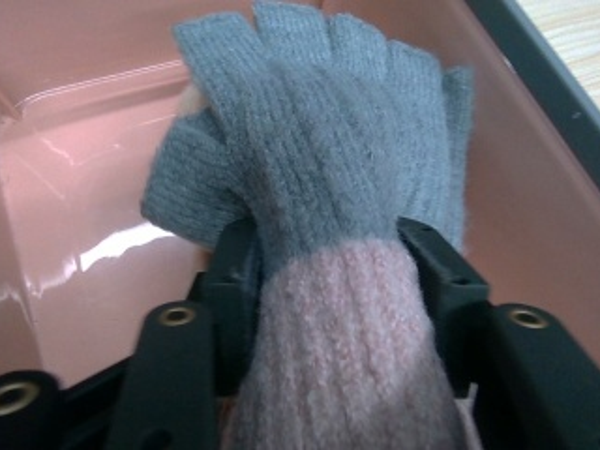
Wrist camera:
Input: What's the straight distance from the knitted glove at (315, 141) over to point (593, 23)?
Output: 289 millimeters
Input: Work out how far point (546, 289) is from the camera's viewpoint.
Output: 150 millimeters
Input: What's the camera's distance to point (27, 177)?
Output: 177 millimeters
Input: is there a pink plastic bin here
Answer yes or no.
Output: Yes
